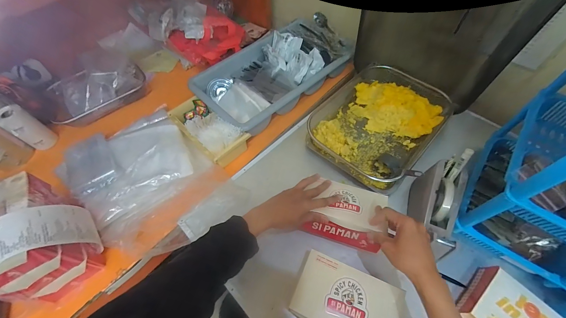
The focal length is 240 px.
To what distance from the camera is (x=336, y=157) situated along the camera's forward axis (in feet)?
1.98

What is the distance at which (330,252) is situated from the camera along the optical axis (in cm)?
52.3

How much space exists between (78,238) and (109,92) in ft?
1.60

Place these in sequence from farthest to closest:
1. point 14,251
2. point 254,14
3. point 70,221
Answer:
point 254,14 > point 70,221 > point 14,251

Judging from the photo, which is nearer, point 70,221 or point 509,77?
point 70,221

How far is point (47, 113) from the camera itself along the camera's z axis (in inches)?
29.83

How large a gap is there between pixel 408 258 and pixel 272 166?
14.24 inches

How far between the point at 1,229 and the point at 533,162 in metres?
0.89

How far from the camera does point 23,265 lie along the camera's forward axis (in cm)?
40.7

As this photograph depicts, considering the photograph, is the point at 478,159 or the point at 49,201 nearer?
the point at 49,201

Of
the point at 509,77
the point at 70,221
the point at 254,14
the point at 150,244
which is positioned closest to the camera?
the point at 70,221

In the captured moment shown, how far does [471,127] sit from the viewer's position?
673mm

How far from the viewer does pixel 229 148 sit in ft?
2.02

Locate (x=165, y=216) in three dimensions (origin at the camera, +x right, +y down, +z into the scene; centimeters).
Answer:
(-28.1, 13.9, 57.7)

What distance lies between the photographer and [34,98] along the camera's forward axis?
0.74m

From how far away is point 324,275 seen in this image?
437mm

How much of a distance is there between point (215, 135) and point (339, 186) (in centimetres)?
32.5

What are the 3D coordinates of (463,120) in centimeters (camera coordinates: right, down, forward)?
(51.4, -11.0, 68.7)

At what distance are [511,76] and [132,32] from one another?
120.3 centimetres

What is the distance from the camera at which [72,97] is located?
737 millimetres

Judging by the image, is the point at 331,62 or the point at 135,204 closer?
the point at 135,204

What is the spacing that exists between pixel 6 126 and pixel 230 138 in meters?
0.59

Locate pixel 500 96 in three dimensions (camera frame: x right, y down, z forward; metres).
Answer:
(0.581, -0.167, 0.643)
